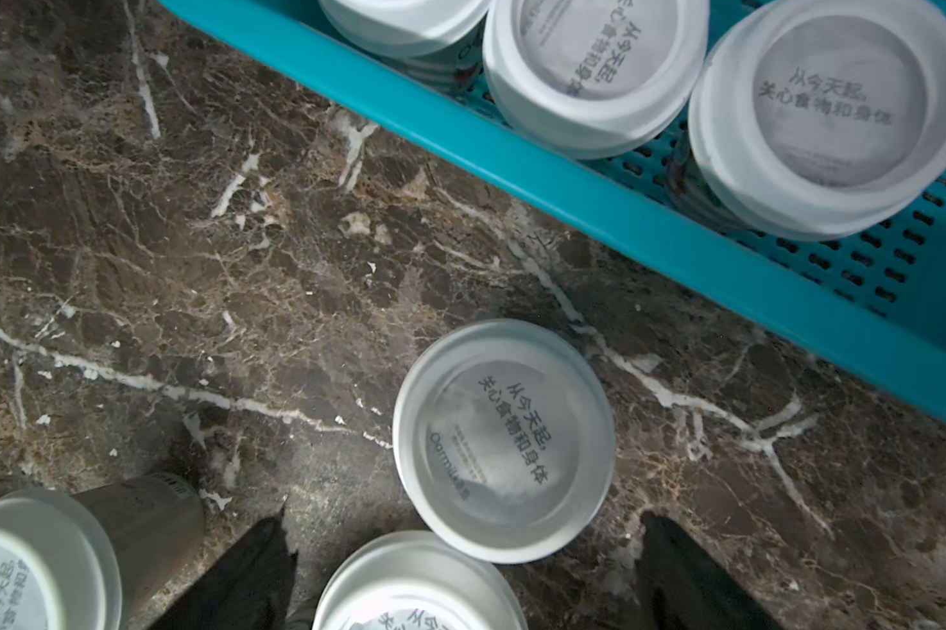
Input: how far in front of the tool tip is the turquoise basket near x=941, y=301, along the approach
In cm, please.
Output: Roughly 10.3 centimeters.
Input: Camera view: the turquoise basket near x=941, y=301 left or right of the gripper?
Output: Right.
